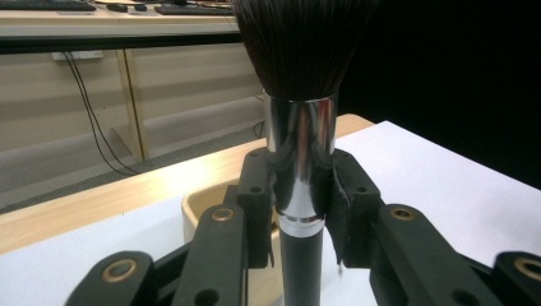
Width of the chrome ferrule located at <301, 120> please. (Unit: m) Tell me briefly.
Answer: 0.018 metres wide.
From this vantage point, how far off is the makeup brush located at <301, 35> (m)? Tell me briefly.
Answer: About 0.059 metres from the camera.
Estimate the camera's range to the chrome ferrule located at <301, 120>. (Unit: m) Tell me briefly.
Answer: The depth is 0.074 metres.
